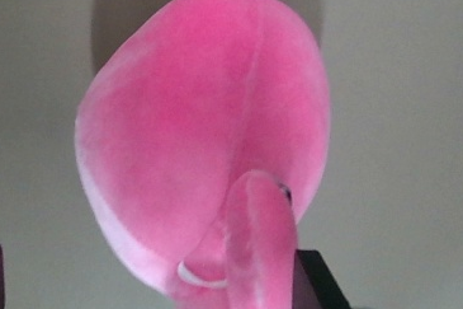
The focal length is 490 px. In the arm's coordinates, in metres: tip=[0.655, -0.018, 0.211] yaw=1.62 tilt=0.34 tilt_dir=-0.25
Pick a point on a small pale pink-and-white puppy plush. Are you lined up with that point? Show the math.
Small pale pink-and-white puppy plush: pixel (203, 122)
Where the gripper would land: (171, 174)
Gap right in the picture ~ 0.014 m
Gap up in the picture ~ 0.022 m
Picture right, in the arm's axes = (cos(yaw), sin(yaw)) = (cos(1.62), sin(1.62)) = (-0.049, 0.999)
Picture up, in the arm's axes = (-sin(yaw), cos(yaw)) = (-0.999, -0.049)
Move = gap right * picture right + gap up * picture up = 0.014 * (-0.049, 0.999) + 0.022 * (-0.999, -0.049) = (-0.023, 0.013) m
Target = tip + move = (0.655, -0.018) + (-0.023, 0.013) = (0.632, -0.005) m
Distance to move = sqrt((-0.023)**2 + 0.013**2) = 0.026 m
Lined up (within 0.02 m)? 0.026 >= 0.02, so no
